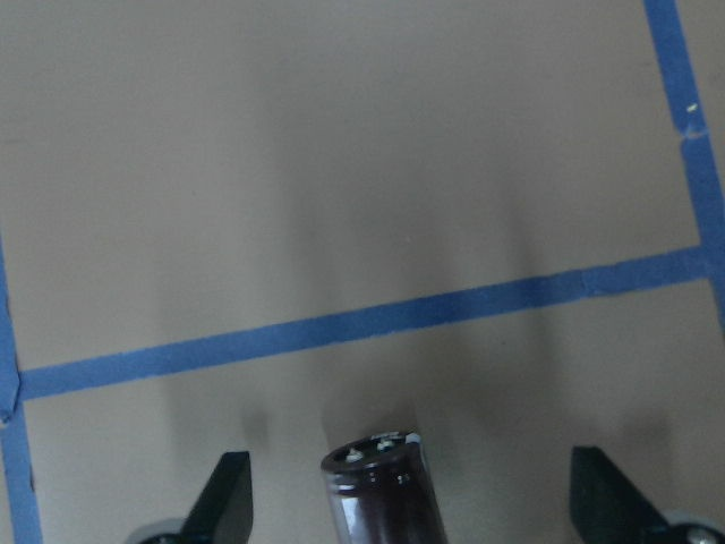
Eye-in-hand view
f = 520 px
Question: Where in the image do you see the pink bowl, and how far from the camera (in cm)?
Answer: The camera can't see the pink bowl from here.

Question: Give a pixel on the capacitor, and its distance along the optical axis in cm.
Answer: 381,490, 14 centimetres

